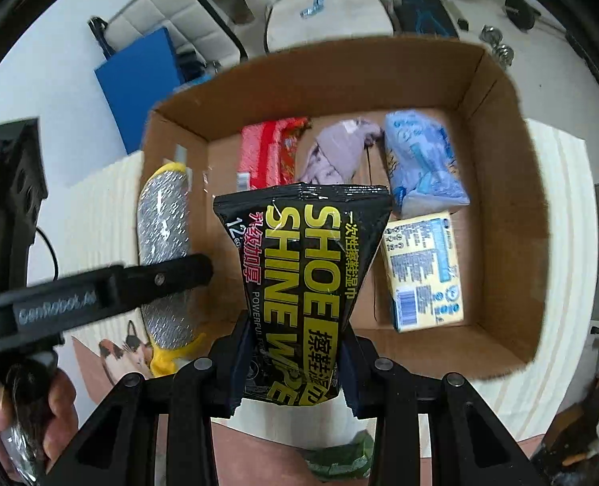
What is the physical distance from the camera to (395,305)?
19.2 centimetres

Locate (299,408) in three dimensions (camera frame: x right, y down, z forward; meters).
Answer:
(0.002, 0.213, 0.267)

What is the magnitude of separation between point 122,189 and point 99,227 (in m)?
0.117

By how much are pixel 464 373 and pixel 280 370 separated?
0.419 ft

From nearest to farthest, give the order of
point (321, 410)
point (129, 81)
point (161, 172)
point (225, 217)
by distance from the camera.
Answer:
point (225, 217) < point (161, 172) < point (321, 410) < point (129, 81)

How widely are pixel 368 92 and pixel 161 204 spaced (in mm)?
218

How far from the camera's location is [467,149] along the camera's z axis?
20.8 cm

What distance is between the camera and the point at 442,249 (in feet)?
0.585

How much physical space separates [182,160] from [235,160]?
2.61 inches

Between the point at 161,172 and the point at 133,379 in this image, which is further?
the point at 161,172

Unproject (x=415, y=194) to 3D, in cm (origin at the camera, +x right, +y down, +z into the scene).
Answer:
(10.0, -4.2, 19.5)

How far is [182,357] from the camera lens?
0.448 ft

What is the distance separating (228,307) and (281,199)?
0.233m

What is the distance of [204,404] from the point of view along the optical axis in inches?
2.26

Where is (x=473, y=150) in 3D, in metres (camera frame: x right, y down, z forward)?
(0.184, -0.101, 0.202)

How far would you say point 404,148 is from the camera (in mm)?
199

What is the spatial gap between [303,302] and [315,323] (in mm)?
10

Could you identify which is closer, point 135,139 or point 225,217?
point 225,217

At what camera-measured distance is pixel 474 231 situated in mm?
208

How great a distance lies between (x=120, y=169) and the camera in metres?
0.382

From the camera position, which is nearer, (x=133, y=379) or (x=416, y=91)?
(x=133, y=379)

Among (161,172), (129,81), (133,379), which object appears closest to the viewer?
(133,379)

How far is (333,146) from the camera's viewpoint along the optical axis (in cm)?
21.3
